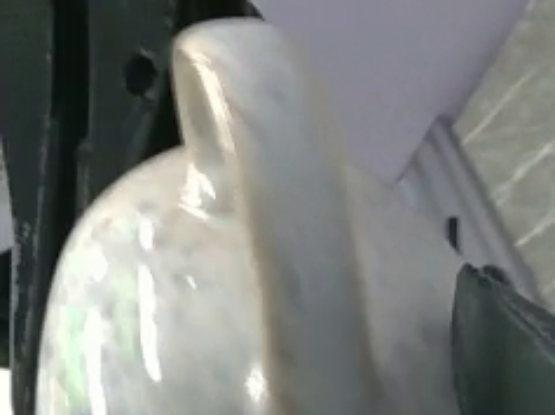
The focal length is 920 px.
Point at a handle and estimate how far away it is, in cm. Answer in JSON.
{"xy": [256, 123], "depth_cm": 12.8}
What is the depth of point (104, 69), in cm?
20.9
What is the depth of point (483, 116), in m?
0.78
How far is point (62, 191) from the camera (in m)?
0.21
